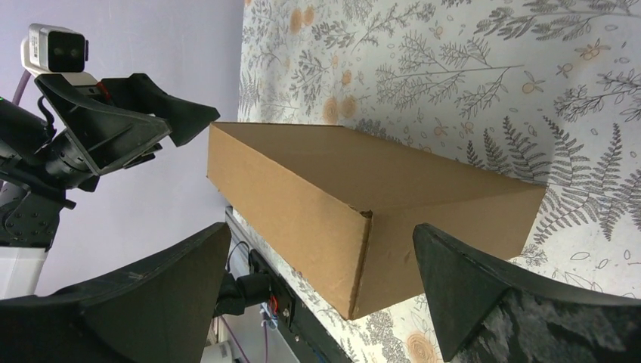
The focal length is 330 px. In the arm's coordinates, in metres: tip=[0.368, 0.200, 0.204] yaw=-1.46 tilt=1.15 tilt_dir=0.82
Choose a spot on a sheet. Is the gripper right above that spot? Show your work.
Sheet: pixel (495, 83)
Where the gripper would land: (351, 220)
Error right in the picture: about -0.032 m, after correcting for the viewing angle (in raw pixels, the point is right of the landing spot)
Error up in the picture: about 0.089 m
Picture right, in the arm's axes = (cos(yaw), sin(yaw)) = (cos(-1.46), sin(-1.46)) = (0.111, -0.994)
Picture up, in the arm's axes = (-sin(yaw), cos(yaw)) = (0.994, 0.111)
Move = error right * picture right + error up * picture up = -0.032 * (0.111, -0.994) + 0.089 * (0.994, 0.111) = (0.085, 0.042) m
Goal = tip + move = (0.368, 0.200) + (0.085, 0.042) = (0.453, 0.242) m
Length of the move = sqrt(0.085^2 + 0.042^2) = 0.095 m
Lined up (within 0.02 m)? 0.095 >= 0.02, so no
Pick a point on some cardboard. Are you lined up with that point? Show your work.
Cardboard: pixel (332, 189)
Where the gripper would land: (351, 220)
Error right in the picture: about -0.024 m
Error up in the picture: about 0.013 m
Picture right, in the arm's axes = (cos(yaw), sin(yaw)) = (cos(-1.46), sin(-1.46)) = (0.111, -0.994)
Picture up, in the arm's axes = (-sin(yaw), cos(yaw)) = (0.994, 0.111)
Move = error right * picture right + error up * picture up = -0.024 * (0.111, -0.994) + 0.013 * (0.994, 0.111) = (0.010, 0.025) m
Goal = tip + move = (0.368, 0.200) + (0.010, 0.025) = (0.378, 0.225) m
Length of the move = sqrt(0.010^2 + 0.025^2) = 0.027 m
Lined up (within 0.02 m)? 0.027 >= 0.02, so no
